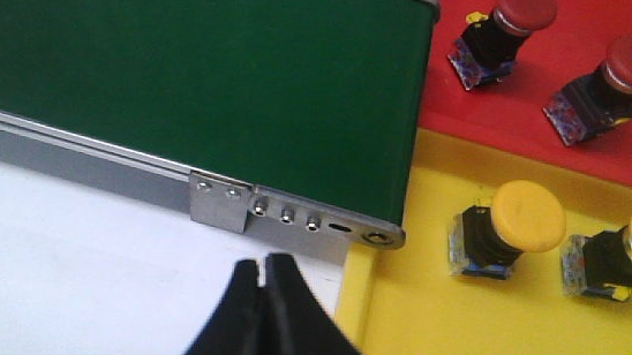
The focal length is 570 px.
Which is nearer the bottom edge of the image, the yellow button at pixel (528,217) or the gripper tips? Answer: the gripper tips
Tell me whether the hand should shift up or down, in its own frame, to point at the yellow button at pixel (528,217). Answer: down
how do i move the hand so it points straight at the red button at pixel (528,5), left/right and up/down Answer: 0.16 m right; 0.03 m up
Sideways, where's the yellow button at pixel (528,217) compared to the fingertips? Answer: 0.13 m right
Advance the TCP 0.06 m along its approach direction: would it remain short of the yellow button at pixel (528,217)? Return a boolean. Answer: true
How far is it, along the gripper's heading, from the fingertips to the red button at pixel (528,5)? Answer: ~0.25 m
